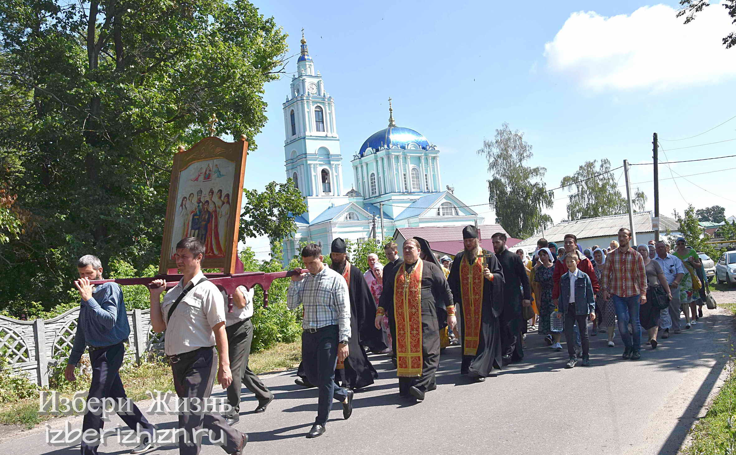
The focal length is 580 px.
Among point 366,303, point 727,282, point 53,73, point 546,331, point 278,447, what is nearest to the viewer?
point 278,447

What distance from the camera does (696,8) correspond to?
12.0m

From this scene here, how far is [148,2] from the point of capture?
15.3m

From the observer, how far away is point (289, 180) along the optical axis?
18016 mm

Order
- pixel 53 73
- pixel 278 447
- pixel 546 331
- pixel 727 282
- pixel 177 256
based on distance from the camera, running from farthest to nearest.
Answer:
pixel 727 282 > pixel 53 73 > pixel 546 331 > pixel 278 447 > pixel 177 256

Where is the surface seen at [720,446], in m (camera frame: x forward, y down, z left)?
(3.91, 1.49, -2.40)

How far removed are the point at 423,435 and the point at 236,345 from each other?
2.04 m

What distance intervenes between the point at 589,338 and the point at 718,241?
145 feet

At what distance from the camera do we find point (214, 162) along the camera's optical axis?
5.71 meters

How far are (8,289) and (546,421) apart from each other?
15.9 metres

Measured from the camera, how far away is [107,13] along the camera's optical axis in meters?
15.4

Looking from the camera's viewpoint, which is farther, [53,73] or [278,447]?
[53,73]

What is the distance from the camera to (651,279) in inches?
381

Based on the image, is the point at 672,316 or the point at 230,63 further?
the point at 230,63

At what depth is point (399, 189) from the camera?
69.0 meters

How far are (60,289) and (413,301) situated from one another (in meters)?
12.1

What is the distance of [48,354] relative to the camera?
818 centimetres

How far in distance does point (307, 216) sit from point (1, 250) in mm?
48924

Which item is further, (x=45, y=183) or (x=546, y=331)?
(x=45, y=183)

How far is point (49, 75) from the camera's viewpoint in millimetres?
14031

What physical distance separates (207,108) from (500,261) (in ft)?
32.7

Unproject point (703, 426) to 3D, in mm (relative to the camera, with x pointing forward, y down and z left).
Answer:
(4910, 1701, -2863)

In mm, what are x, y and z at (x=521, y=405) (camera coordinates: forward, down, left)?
(6062, 1877, -1614)
